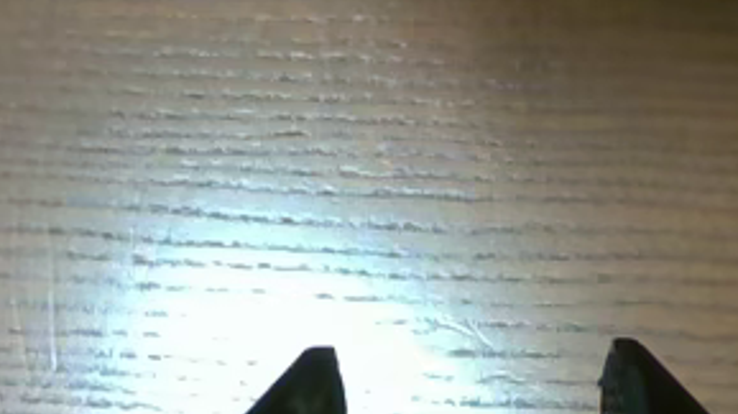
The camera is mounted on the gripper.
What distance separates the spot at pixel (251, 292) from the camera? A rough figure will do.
~18 centimetres.
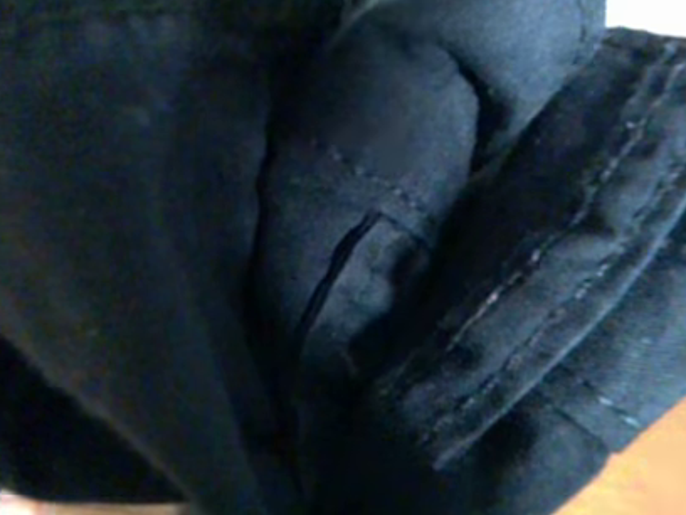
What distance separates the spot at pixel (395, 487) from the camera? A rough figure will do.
~7 centimetres.
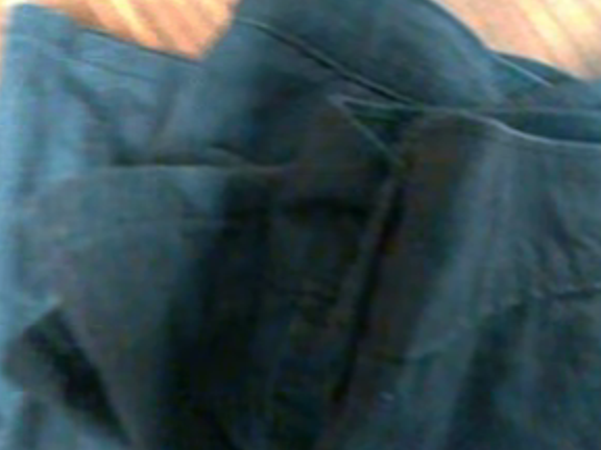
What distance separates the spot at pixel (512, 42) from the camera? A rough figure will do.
~30 centimetres.
